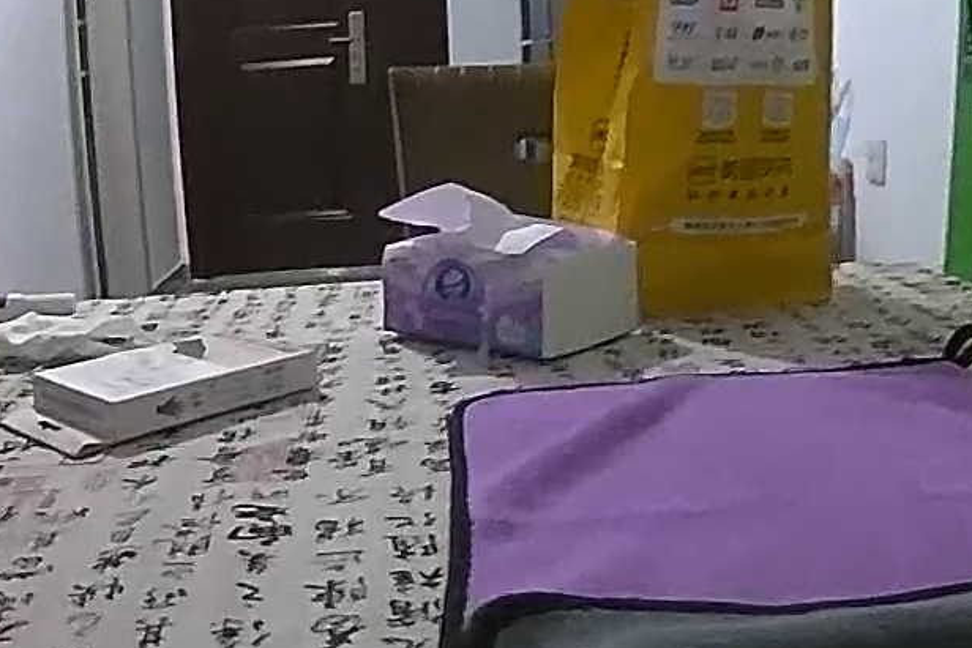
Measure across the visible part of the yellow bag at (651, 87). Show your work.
Real size ~ 19.0 cm
Endpoints: (557, 88), (828, 87)
Size in pixels = sqrt((828 - 557)**2 + (88 - 87)**2) = 271 px
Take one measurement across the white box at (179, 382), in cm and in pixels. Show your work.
Real size ~ 15.6 cm
Endpoints: (41, 413), (318, 353)
Size in pixels = sqrt((318 - 41)**2 + (413 - 353)**2) = 283 px
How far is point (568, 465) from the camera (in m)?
0.50
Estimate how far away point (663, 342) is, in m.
0.72
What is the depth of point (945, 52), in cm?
181.7
